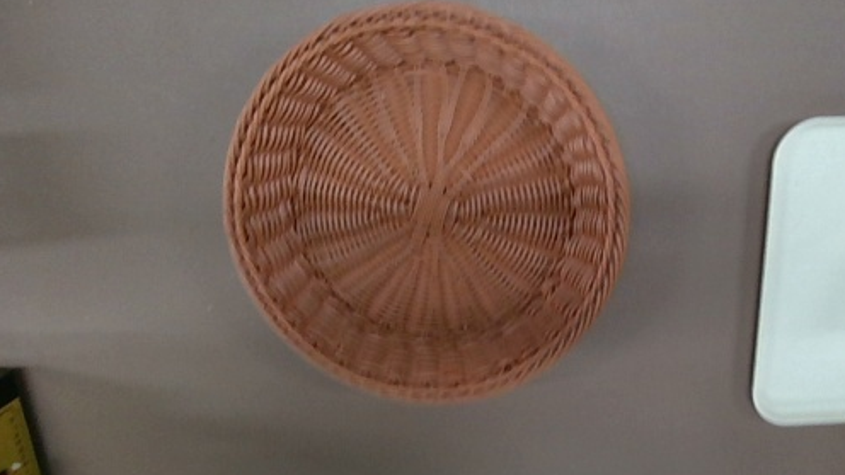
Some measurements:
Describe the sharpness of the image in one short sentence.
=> The image is slightly soft and grainy.
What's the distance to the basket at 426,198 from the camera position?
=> approx. 51.0 centimeters
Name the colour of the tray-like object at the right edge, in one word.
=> White
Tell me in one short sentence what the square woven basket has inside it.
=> The woven basket is round, not square, and it is empty.
